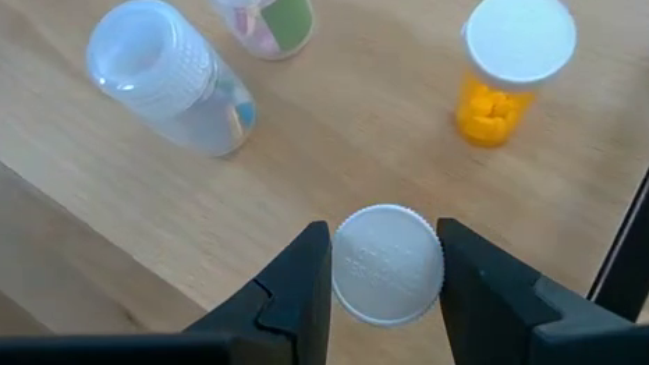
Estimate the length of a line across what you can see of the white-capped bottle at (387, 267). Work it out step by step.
Actual size ≈ 2.5 cm
Edge pixels: (387, 204), (387, 326)
Size in the image = 326 − 204 = 122 px
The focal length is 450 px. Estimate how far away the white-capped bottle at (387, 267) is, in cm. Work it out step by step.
Distance = focal length × actual size / size in the image = 450 × 2.5 / 122 = 9.2 cm
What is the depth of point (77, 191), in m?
0.188
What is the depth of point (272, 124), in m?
0.179
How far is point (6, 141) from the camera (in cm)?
20.0
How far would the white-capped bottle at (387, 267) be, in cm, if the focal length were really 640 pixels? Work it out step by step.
Distance = focal length × actual size / size in the image = 640 × 2.5 / 122 = 13.1 cm
